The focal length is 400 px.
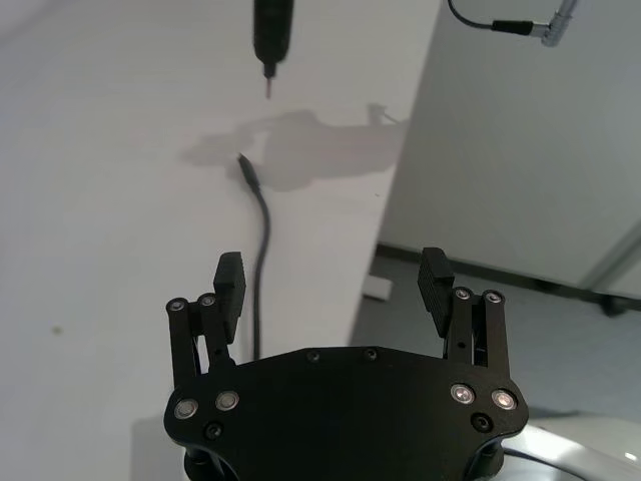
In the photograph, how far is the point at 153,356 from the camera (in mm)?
256

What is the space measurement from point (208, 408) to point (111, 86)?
0.469m

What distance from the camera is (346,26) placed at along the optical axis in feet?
1.688

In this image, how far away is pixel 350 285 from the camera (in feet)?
0.906

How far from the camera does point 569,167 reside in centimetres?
78.9

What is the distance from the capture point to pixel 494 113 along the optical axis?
2.422 ft

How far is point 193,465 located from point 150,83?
1.506 ft

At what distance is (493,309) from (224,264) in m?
0.104

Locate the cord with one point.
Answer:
(265, 231)

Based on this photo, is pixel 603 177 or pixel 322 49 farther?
pixel 603 177

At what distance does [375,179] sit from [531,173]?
62.9cm

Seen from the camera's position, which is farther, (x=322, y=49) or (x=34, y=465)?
(x=322, y=49)

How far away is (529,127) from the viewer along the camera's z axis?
743mm

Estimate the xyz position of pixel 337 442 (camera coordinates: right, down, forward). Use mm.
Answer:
(4, 46, 90)

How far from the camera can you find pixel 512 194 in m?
0.873

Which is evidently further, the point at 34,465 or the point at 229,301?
the point at 34,465

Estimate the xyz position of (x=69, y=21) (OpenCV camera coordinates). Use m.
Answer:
(-0.354, -0.312, 0.552)

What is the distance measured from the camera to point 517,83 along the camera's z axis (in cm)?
68.5
